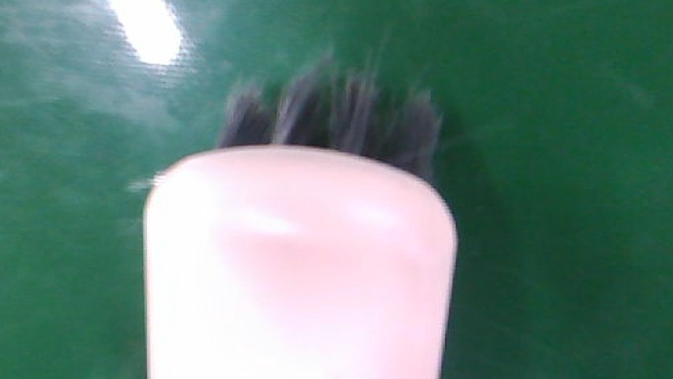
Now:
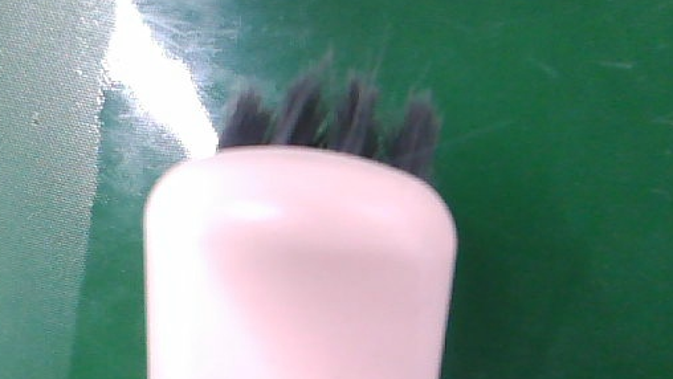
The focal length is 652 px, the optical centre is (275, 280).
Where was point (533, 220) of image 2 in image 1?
[579, 322]
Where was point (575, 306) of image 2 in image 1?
out of view
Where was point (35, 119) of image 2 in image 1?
out of view
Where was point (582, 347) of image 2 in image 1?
out of view
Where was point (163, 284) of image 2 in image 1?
moved
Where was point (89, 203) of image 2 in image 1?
out of view
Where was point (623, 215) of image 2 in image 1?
out of view
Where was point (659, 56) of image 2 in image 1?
out of view
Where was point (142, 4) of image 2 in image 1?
out of view
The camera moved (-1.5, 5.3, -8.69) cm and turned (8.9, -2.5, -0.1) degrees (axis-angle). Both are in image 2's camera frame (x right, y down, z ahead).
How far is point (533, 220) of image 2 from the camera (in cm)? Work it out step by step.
Match in image 1: (579, 322)
Lens distortion: small
With the camera's turn undone = (579, 322) rotated by (-8.9, 2.5, 0.1) degrees = (622, 428)
Shift in y = 428 − 220 = 208 px
Pixels from centre = 428 − 280 = 148 px
Depth = (focal length × move down − pixels from centre × move ahead) / shift = (652 × 5.3 − 148 × (-8.69)) / 208 = (3455.6 − (-1286.12)) / 208 = 4741.72 / 208 = 22.8 cm
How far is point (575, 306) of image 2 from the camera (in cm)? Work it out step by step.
Match in image 1: out of view, so can't triangulate
Estimated depth ≈ 23.3 cm
